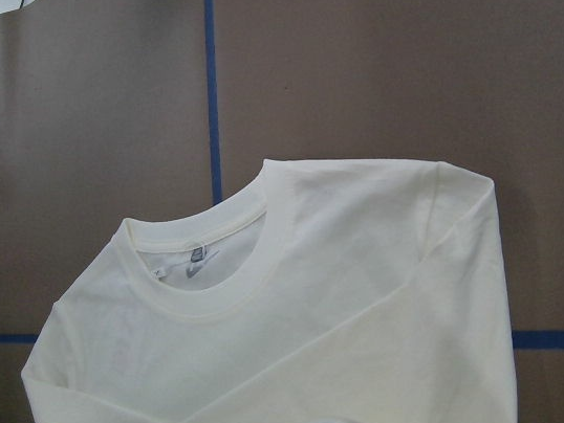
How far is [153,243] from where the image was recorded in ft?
1.433

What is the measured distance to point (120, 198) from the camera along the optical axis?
471mm

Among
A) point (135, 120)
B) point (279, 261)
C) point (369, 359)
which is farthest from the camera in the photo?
point (135, 120)

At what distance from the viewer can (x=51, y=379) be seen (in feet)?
1.668

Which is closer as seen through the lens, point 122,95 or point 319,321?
point 319,321

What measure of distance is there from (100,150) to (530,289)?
1.347 ft

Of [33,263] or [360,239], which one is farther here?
[33,263]

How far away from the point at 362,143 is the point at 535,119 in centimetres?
10.8

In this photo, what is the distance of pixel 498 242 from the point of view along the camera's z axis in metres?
0.272

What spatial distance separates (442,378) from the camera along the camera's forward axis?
0.279m

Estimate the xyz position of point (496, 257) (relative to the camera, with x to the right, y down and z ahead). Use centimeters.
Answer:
(12.2, 2.6, 27.2)

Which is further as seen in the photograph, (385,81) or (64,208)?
(64,208)

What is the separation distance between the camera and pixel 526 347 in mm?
260

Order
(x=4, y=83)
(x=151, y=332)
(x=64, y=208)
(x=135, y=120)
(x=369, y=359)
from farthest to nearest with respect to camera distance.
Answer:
(x=4, y=83)
(x=64, y=208)
(x=135, y=120)
(x=151, y=332)
(x=369, y=359)

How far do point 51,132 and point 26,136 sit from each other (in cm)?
5.2

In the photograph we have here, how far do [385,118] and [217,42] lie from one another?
0.178 metres

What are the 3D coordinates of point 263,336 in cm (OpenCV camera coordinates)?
(-1.3, 9.1, 35.4)

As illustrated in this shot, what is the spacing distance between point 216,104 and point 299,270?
0.163 meters

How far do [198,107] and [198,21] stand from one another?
0.079 m

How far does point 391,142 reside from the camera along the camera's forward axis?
0.316 metres

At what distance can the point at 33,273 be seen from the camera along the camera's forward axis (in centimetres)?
54.6

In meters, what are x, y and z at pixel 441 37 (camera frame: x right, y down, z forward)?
(0.102, -0.111, 0.302)

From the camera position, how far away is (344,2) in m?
0.346
